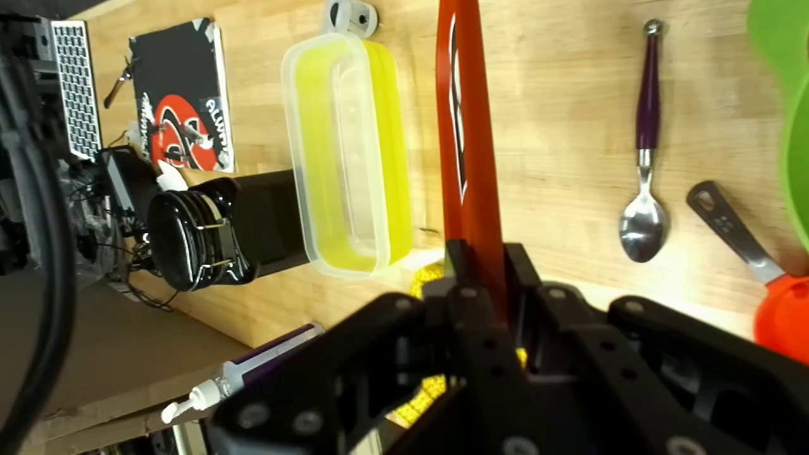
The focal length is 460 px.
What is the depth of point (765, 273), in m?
0.283
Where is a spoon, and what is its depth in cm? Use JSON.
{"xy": [641, 226], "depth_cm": 34.1}
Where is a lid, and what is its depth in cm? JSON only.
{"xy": [330, 108], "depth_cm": 51.4}
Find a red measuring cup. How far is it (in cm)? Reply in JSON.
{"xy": [782, 316], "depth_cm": 29.5}
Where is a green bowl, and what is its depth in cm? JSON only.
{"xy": [790, 45], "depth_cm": 21.3}
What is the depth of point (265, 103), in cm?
61.3
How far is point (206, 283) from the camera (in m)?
0.474
